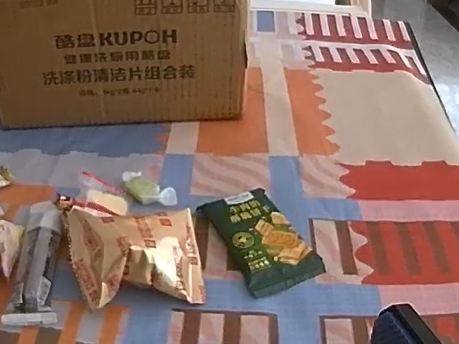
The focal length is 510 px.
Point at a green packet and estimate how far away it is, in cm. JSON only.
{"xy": [262, 240], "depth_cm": 32.1}
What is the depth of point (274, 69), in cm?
56.1
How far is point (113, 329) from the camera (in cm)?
28.1
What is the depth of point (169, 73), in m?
0.437
